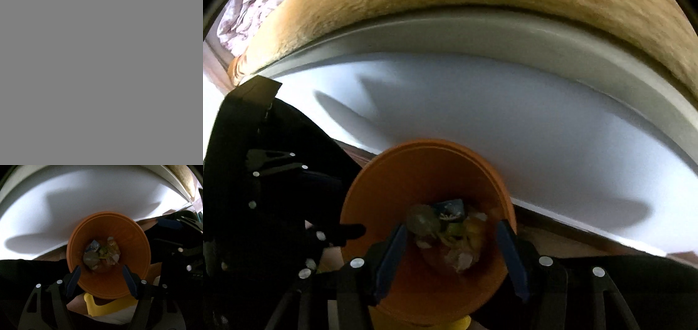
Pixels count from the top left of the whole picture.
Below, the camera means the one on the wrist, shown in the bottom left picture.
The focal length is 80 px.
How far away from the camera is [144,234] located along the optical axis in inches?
8.75

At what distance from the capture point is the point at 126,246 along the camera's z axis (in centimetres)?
31.6

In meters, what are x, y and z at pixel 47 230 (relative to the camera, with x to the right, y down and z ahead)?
(-0.134, -0.043, 0.157)

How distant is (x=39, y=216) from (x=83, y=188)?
90mm

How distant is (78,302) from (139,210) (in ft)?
1.826

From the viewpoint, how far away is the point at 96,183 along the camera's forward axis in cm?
8.6

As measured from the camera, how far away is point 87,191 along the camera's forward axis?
9.9 cm

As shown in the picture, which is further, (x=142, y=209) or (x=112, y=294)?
(x=142, y=209)

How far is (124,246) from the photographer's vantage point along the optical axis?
32.6cm

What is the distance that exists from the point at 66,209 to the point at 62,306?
5.75 inches

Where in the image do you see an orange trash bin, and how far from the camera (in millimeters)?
[134, 243], 274 millimeters

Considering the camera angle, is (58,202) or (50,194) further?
(58,202)

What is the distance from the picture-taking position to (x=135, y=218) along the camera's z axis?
14.38 inches

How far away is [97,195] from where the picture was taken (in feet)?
0.393

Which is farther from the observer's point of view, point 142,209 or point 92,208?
point 142,209

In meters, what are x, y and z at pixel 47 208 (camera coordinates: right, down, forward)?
(-0.089, -0.064, 0.094)

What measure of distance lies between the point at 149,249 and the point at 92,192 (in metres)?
0.227

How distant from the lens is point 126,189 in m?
0.119
